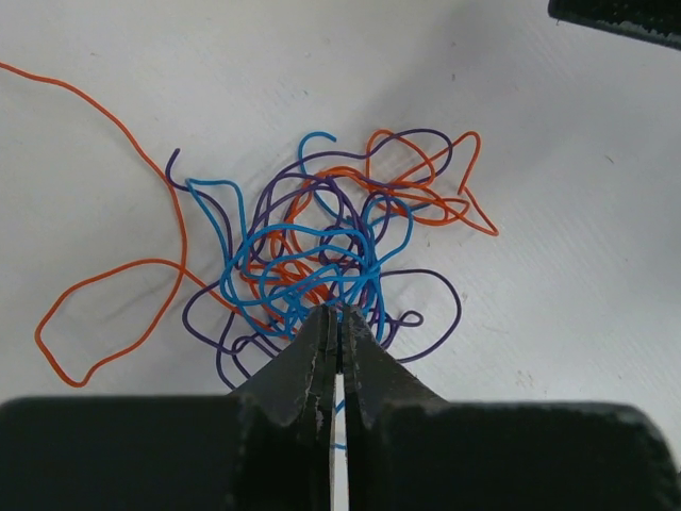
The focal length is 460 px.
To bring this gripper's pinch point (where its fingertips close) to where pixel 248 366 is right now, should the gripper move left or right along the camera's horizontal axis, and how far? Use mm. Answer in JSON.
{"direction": "left", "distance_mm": 43}

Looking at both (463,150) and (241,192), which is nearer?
(241,192)

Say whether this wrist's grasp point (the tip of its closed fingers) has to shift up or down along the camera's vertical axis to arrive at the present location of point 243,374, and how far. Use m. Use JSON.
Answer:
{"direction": "down", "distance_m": 0.035}

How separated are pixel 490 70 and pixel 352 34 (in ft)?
0.24

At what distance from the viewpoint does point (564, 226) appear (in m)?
0.25

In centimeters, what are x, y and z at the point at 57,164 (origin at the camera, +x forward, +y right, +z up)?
(19.8, -12.1, 3.9)

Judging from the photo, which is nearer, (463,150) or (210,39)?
(210,39)

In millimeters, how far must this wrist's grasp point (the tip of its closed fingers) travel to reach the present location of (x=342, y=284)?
68

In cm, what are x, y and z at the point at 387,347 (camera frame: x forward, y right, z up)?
(22.9, 2.3, -4.6)

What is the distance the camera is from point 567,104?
25.0 cm

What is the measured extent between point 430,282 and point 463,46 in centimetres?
12.3

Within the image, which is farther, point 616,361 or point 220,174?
point 616,361

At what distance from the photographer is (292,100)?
0.22 m

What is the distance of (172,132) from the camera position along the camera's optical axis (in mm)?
208

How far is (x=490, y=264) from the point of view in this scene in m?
0.24

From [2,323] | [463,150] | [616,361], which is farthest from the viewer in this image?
[616,361]

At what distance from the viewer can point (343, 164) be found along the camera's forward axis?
22.4 cm

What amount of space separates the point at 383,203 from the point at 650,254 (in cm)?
16.3

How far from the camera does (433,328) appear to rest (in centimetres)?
23.4

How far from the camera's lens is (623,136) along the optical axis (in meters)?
0.26

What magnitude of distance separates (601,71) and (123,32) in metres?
0.25

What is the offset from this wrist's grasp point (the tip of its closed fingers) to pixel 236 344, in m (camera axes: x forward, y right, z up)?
(0.064, -0.048, -0.021)

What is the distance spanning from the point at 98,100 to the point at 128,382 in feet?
0.41

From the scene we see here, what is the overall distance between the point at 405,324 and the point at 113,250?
0.459ft

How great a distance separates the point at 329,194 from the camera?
222mm

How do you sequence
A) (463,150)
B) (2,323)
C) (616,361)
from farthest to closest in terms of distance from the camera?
1. (616,361)
2. (463,150)
3. (2,323)

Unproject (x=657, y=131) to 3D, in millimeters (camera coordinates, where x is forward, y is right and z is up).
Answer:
(263, 183, 72)
